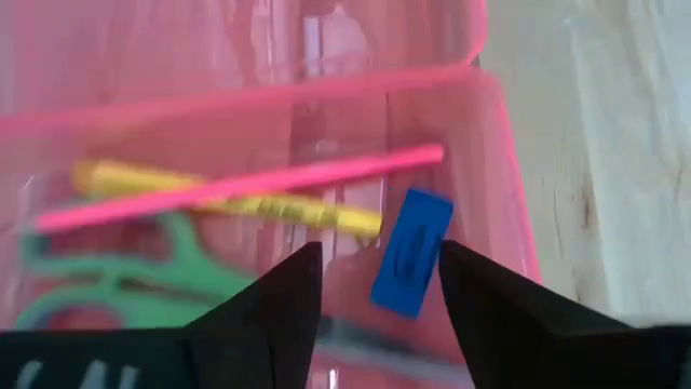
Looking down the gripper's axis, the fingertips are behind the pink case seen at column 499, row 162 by 0.046 m.
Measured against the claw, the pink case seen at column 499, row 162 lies right.
